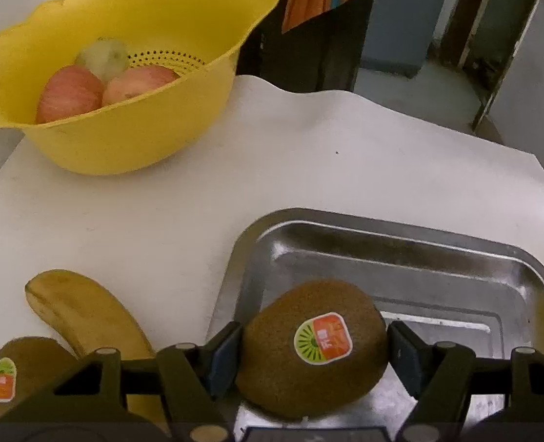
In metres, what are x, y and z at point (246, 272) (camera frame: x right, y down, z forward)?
(-0.014, 0.027, 0.190)

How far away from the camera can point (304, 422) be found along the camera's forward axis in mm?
147

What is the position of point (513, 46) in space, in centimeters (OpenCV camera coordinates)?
(90.8, -70.4, 105.6)

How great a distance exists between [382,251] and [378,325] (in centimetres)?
8.2

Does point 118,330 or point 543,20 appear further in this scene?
point 543,20

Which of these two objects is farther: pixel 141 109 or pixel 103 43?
pixel 103 43

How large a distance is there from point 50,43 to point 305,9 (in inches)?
21.95

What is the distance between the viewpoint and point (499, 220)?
0.782 feet

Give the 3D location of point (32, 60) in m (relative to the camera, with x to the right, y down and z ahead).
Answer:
(-0.198, -0.131, 0.226)

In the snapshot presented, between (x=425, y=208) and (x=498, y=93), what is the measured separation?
136.0 cm

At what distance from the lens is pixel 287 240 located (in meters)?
0.207

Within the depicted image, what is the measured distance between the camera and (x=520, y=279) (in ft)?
0.618

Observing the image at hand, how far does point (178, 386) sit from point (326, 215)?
0.150m

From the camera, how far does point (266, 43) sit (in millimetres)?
578

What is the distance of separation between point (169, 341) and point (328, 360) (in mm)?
94

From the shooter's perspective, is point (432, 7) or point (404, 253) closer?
point (404, 253)

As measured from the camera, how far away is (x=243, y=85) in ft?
1.034

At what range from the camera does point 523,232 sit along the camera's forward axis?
233 millimetres

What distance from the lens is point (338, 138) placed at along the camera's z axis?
279mm

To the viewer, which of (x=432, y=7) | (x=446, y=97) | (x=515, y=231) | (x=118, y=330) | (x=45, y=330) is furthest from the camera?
(x=446, y=97)

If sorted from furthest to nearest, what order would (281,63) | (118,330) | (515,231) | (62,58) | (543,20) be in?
1. (543,20)
2. (281,63)
3. (62,58)
4. (515,231)
5. (118,330)

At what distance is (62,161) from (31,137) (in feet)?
0.114

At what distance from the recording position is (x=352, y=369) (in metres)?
0.118
